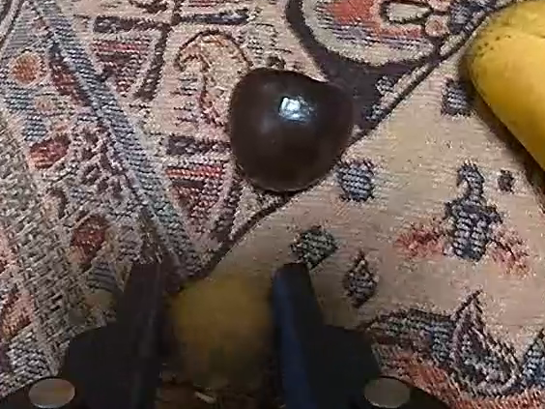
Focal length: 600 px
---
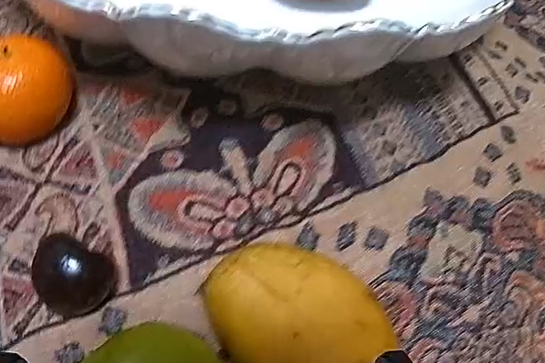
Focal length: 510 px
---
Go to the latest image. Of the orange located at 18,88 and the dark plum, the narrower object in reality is the dark plum.
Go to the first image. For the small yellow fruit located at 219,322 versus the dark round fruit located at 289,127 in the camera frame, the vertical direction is down.
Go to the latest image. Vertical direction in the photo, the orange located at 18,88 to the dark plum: down.
